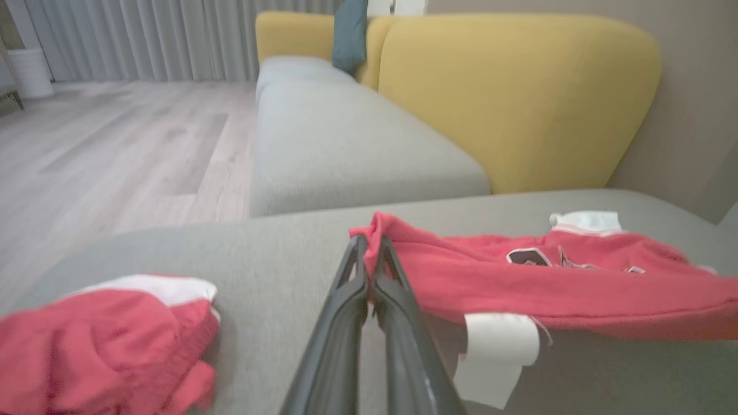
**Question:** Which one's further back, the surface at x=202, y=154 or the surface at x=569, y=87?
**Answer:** the surface at x=202, y=154

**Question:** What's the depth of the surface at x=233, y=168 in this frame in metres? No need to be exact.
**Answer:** approx. 1.3 metres

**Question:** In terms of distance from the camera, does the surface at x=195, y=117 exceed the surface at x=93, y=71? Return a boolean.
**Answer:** false

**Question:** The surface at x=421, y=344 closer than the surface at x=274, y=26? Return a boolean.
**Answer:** true

